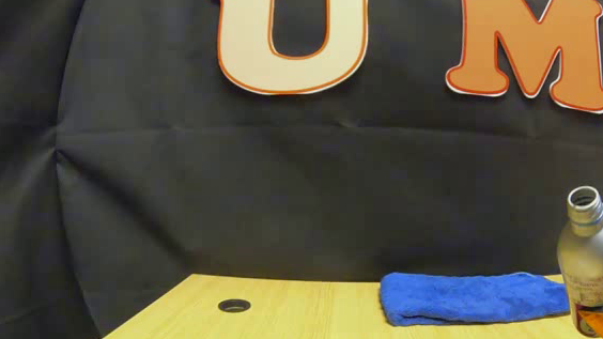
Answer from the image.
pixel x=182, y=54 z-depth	0.590 metres.
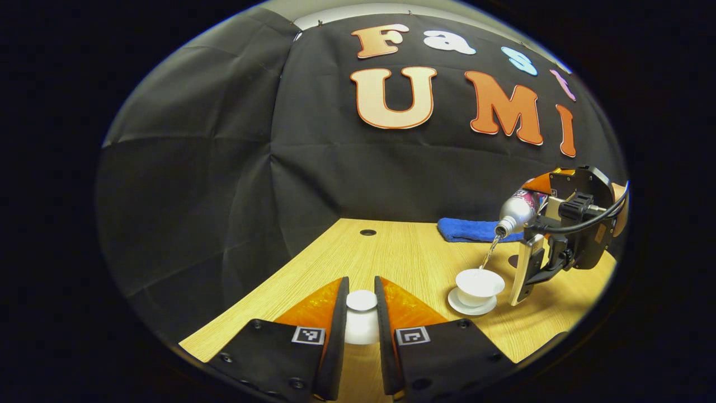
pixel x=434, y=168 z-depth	0.584 metres.
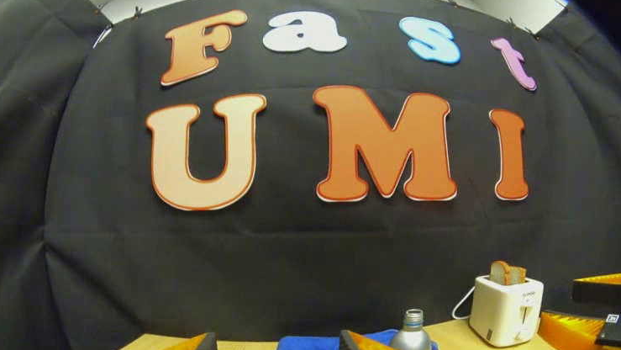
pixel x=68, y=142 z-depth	0.533 metres.
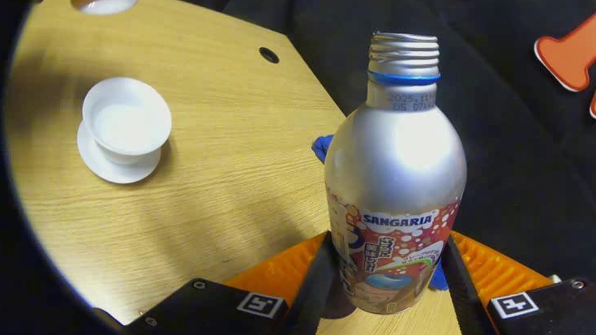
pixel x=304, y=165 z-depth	0.409 metres.
